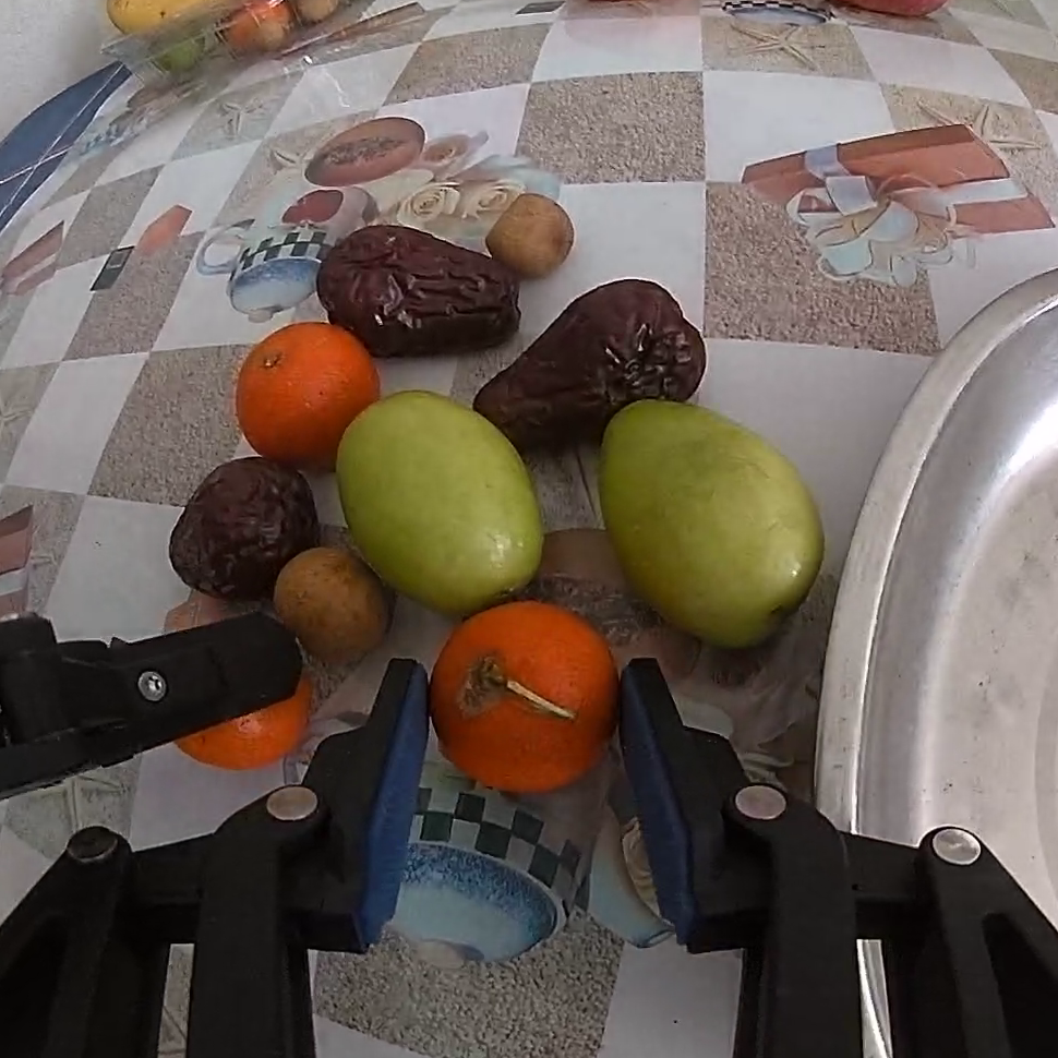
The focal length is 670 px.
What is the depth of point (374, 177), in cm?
22.6
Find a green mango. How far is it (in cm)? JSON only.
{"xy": [710, 517], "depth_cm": 11.2}
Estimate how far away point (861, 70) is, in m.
0.188
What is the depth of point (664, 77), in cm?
20.7
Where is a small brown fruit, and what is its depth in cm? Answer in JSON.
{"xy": [533, 231], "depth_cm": 17.0}
